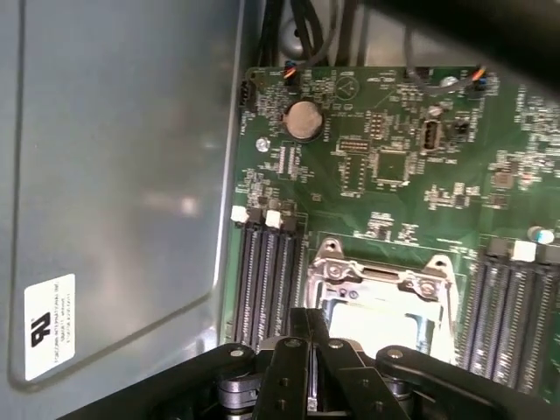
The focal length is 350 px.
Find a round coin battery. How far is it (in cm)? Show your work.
Position in the image: (304, 120)
Endpoints: (289, 134), (318, 105)
Apparent span = sqrt((318 - 289)^2 + (134 - 105)^2) = 41 px
Real span ≈ 2.1 cm
Depth = focal length * real span / apparent span = 350 * 2.1 / 41 = 17.9 cm
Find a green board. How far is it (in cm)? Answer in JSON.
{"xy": [394, 149], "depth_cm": 17.5}
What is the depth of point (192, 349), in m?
0.20
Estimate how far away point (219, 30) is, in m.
0.18
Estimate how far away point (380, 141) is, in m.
0.18
